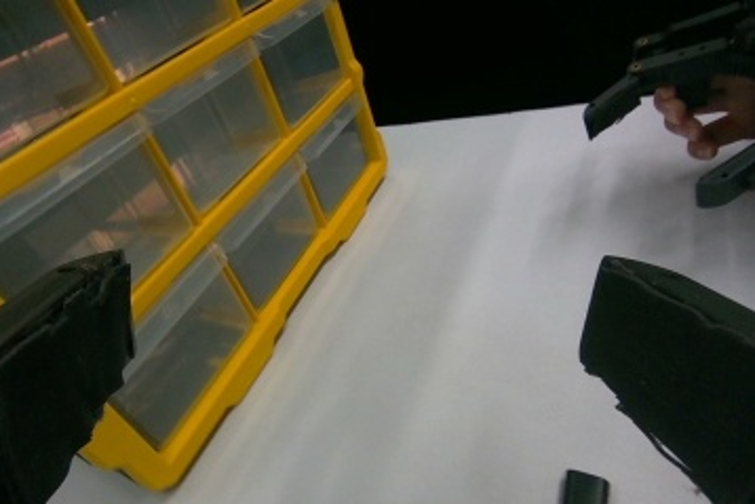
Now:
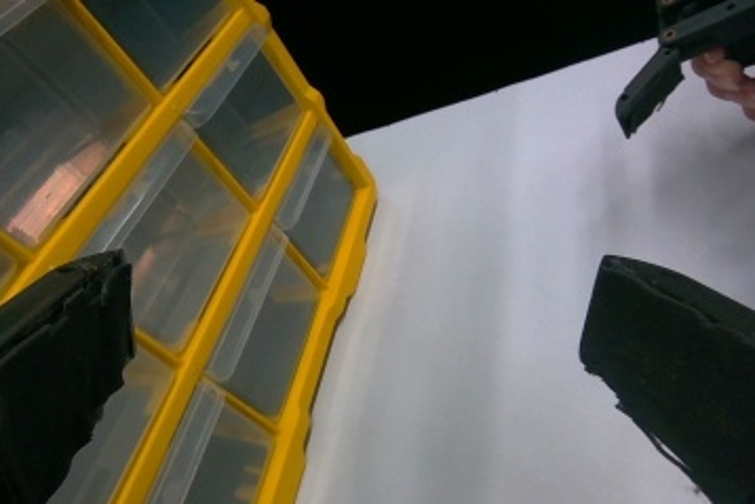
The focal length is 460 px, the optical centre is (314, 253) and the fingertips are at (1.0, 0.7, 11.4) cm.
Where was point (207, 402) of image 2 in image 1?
[211, 260]
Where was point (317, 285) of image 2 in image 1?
[318, 221]
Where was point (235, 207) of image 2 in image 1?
[269, 129]
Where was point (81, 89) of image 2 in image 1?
out of view
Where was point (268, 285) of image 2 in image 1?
[282, 195]
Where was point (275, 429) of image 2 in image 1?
[255, 316]
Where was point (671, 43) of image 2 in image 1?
[635, 72]
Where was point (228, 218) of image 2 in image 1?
[261, 138]
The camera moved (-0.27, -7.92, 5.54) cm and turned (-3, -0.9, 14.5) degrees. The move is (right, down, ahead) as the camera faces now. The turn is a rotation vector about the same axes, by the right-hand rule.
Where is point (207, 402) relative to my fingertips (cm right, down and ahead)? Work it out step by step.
Same point in image 1: (211, 260)
Lens distortion: small
With the camera's turn undone = (211, 260) rotated by (3, 0.9, -14.5) degrees = (221, 261)
Disparity in y = 261 - 402 = -141 px
Pixels from centre = 261 - 253 = 8 px
Depth = (focal length · move down - pixels from centre · move ahead) / disparity = (460 · (-7.92) - 8 · 5.54) / (-141) = (-3643.2 - 44.32) / (-141) = -3687.52 / (-141) = 26.2 cm
Right of the camera = (x - centre x) · depth / focal length = (207 - 314) · 26.2 / 460 = -6.1 cm
Down from the camera = (y - centre y) · depth / focal length = (402 - 253) · 26.2 / 460 = 8.5 cm
From the fingertips = (right, down, depth) - fingertips = (-6.1, 8.5, 26.2) - (1.0, 0.7, 11.4) = (-7.1, 7.8, 14.8) cm
Would closing now pinch that exact spot? no
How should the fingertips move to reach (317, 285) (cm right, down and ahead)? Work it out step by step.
Same point in image 1: (318, 221)
Lens distortion: small
With the camera's turn undone = (318, 221) rotated by (3, 0.9, -14.5) degrees = (314, 196)
Disparity in y = 196 - 285 = -89 px
Pixels from centre = 196 - 253 = -57 px
Depth = (focal length · move down - pixels from centre · move ahead) / disparity = (460 · (-7.92) - (-57) · 5.54) / (-89) = (-3643.2 - (-315.78)) / (-89) = -3327.42 / (-89) = 37.4 cm
Right of the camera = (x - centre x) · depth / focal length = (317 - 314) · 37.4 / 460 = 0.2 cm
Down from the camera = (y - centre y) · depth / focal length = (285 - 253) · 37.4 / 460 = 2.6 cm
From the fingertips = (right, down, depth) - fingertips = (0.2, 2.6, 37.4) - (1.0, 0.7, 11.4) = (-0.8, 1.9, 26.0) cm
Would closing now pinch that exact spot? no
